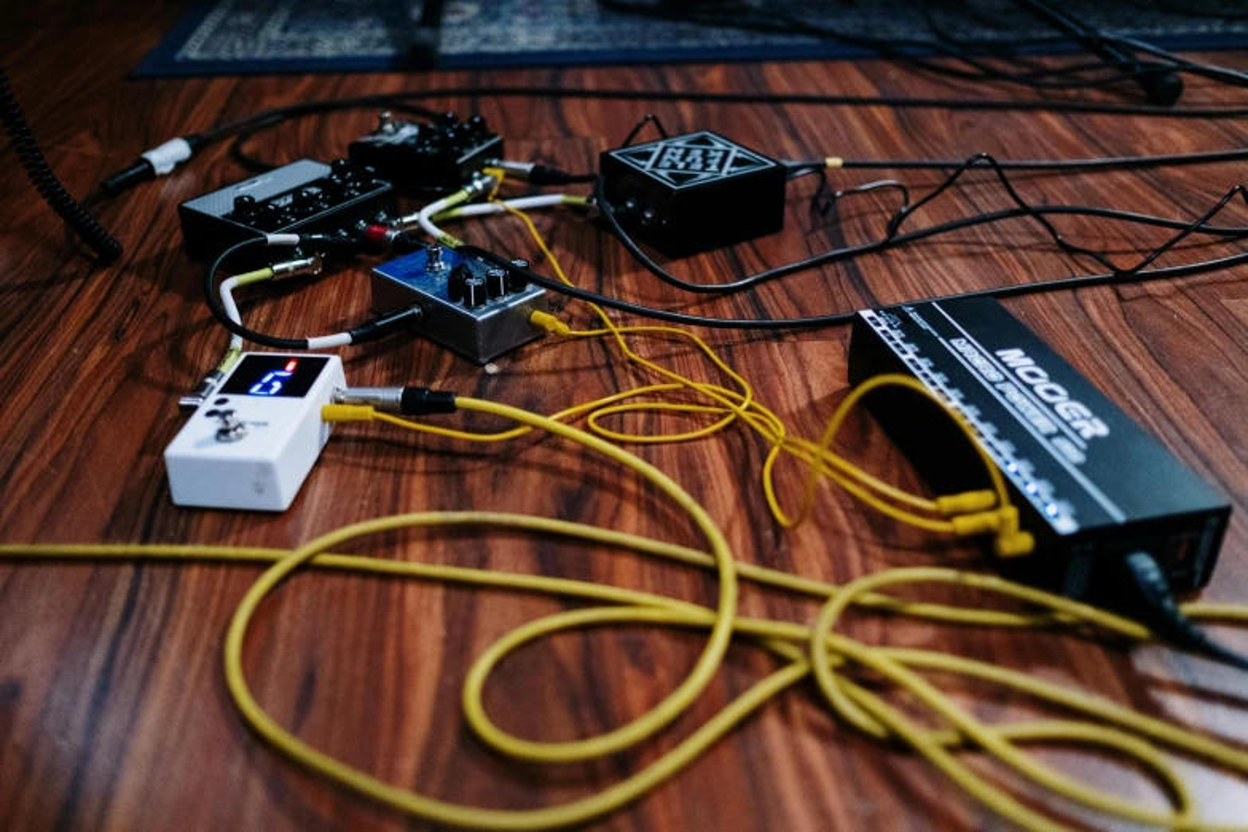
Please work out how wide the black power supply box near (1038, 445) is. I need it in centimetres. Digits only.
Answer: 7
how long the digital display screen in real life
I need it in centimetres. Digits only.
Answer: 4
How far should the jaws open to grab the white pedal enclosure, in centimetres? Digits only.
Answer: 4
